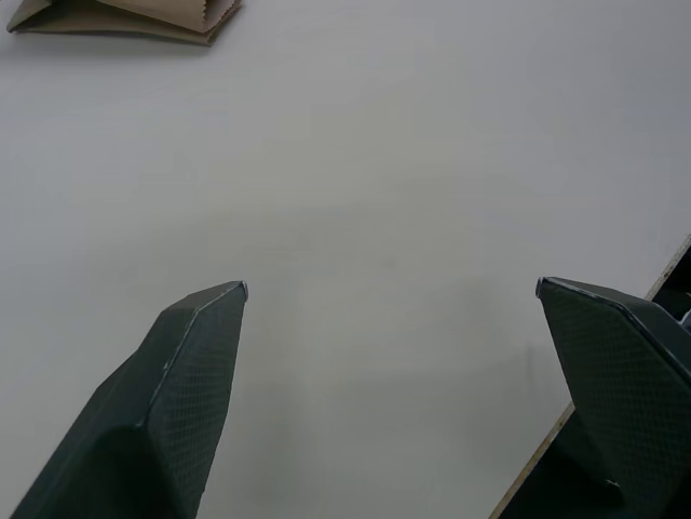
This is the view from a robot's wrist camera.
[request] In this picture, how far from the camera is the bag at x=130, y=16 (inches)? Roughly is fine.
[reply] 9 inches
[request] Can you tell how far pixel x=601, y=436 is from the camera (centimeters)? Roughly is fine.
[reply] 8 centimeters
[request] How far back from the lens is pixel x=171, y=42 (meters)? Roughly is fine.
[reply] 0.23 meters
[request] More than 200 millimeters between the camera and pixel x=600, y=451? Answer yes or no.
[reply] no
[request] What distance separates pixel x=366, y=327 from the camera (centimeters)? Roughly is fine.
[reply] 12 centimeters
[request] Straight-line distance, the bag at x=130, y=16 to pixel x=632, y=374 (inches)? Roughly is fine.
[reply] 11 inches
